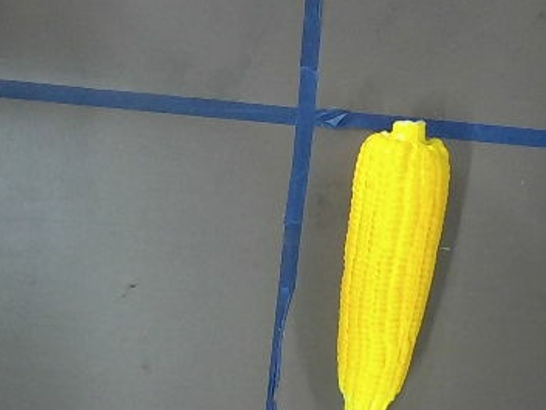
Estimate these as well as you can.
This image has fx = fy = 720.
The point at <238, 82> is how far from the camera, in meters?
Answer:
0.406
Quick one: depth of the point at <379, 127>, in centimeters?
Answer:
40.8
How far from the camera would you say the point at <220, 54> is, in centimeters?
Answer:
40.4
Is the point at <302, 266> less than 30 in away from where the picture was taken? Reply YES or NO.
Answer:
YES
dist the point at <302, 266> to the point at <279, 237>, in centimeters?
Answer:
2.3
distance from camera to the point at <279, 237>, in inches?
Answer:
16.6
